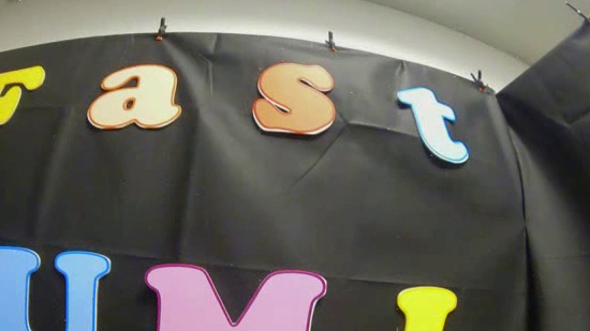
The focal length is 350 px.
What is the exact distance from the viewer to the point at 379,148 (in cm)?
80.7

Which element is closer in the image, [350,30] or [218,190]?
[218,190]

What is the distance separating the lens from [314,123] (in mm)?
815

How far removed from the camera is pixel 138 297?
1.841 ft

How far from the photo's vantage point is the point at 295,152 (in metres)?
0.762

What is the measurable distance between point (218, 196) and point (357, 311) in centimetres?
38.5

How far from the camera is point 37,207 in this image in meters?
0.594

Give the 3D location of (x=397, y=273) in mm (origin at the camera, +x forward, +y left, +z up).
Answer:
(664, -224, -238)

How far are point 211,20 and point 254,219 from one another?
30.81 inches

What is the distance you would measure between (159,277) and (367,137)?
1.934 feet

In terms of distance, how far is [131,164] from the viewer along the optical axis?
2.257ft

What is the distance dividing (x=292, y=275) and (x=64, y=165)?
22.92 inches

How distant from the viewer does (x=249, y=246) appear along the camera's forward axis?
64.0cm

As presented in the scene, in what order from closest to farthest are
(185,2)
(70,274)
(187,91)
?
1. (70,274)
2. (187,91)
3. (185,2)

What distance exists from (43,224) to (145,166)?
276mm

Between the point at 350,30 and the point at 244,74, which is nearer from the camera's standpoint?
the point at 244,74

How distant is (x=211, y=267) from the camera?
1.999 feet

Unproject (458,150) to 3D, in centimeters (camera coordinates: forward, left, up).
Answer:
(86.3, -44.9, 7.7)

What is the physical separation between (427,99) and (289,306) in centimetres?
75.0

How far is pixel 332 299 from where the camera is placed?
24.27 inches

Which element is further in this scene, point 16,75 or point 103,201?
point 16,75

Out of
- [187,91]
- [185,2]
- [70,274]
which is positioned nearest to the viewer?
[70,274]

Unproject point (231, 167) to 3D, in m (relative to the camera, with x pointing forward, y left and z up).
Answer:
(0.712, 0.133, -0.004)
